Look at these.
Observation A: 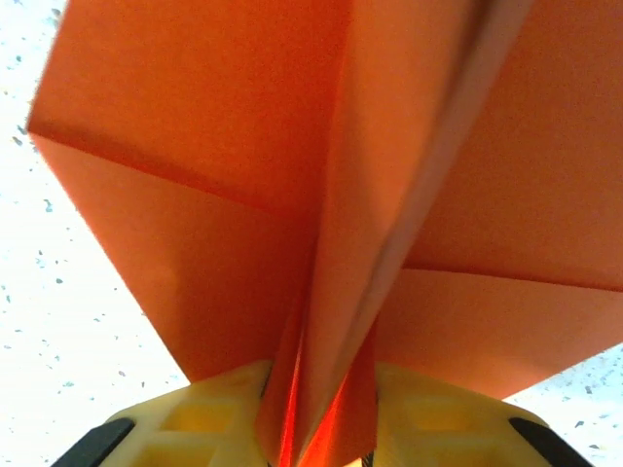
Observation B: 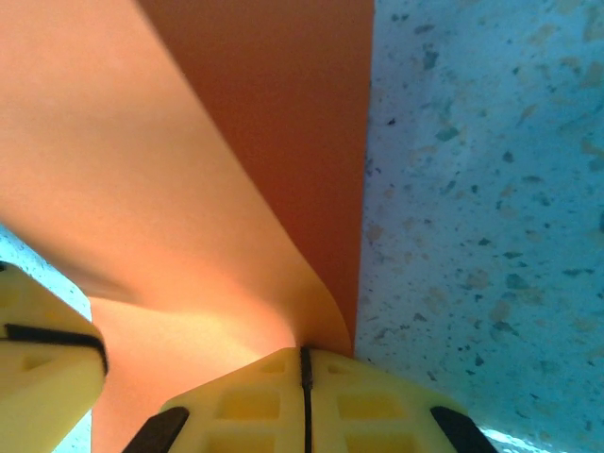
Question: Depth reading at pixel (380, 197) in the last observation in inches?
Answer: 2.7

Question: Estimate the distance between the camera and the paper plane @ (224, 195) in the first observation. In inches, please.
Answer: 2.9

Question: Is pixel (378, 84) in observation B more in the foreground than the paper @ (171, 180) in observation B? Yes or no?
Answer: yes

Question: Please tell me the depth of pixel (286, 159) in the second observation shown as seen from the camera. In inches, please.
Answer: 2.9

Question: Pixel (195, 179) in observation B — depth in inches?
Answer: 3.3

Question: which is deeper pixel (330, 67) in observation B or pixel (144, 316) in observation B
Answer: pixel (144, 316) in observation B

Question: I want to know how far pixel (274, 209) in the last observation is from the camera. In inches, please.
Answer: 3.1

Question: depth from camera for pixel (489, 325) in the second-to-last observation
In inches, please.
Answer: 3.1

